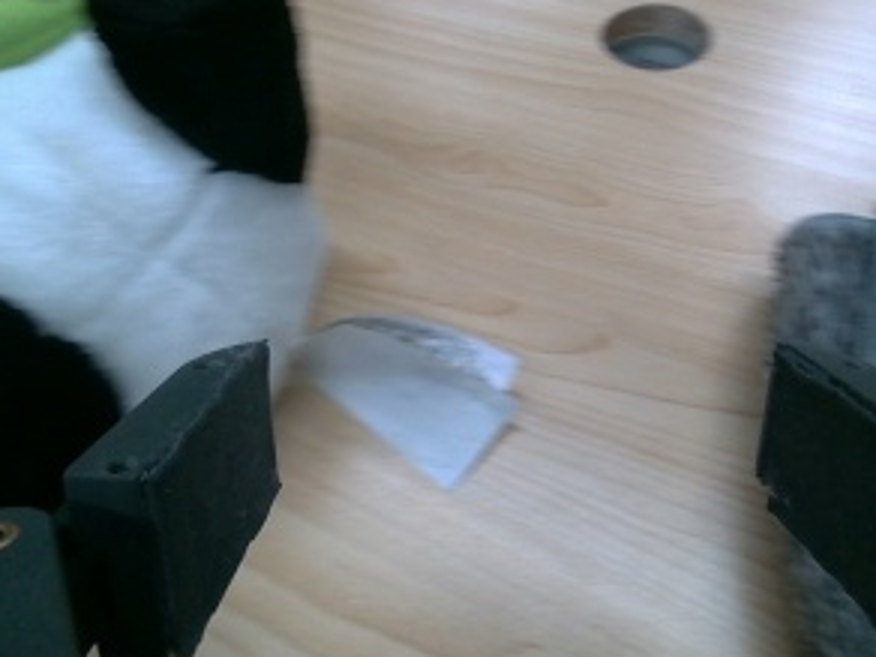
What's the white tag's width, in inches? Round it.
2
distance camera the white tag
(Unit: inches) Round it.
8
